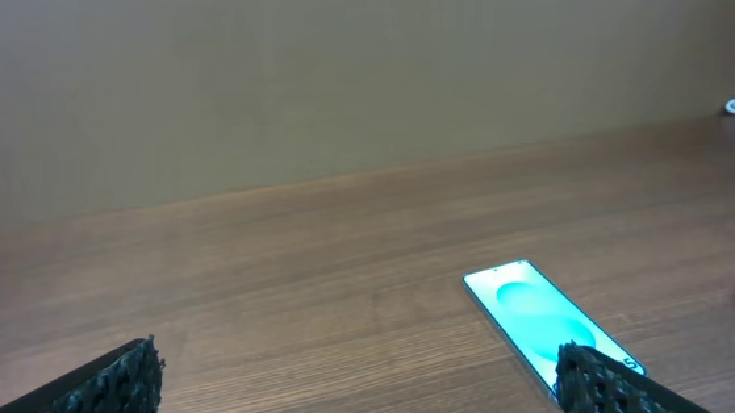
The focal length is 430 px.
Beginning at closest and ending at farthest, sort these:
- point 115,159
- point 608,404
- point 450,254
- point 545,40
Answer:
point 608,404 < point 450,254 < point 115,159 < point 545,40

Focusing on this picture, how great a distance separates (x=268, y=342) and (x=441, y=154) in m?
0.417

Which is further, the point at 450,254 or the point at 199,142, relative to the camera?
the point at 199,142

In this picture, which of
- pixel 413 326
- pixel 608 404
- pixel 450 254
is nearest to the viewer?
pixel 608 404

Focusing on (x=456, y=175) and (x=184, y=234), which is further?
(x=456, y=175)

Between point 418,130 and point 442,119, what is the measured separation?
0.040 m

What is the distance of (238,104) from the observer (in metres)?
0.558

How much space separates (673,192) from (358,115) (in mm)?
411

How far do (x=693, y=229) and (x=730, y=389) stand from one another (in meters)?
0.219

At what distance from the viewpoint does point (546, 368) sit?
0.294m

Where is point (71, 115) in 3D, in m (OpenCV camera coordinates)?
(-0.362, -0.112, 0.519)

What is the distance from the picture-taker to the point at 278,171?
61.1cm

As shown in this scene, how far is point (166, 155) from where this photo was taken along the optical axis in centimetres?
56.6

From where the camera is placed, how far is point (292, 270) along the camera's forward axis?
43.4 centimetres

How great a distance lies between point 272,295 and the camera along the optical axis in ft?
1.317

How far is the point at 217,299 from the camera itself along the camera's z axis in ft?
1.318

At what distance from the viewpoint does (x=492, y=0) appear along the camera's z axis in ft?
1.895

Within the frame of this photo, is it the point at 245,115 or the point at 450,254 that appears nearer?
the point at 450,254

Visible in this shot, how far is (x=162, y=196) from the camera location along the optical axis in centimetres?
58.7

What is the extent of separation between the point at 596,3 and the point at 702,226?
0.359 metres

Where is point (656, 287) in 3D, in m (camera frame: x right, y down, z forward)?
(0.253, 0.071, 0.369)

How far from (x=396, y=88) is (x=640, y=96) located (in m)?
0.431

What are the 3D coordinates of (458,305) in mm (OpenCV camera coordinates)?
(79, 86, 369)
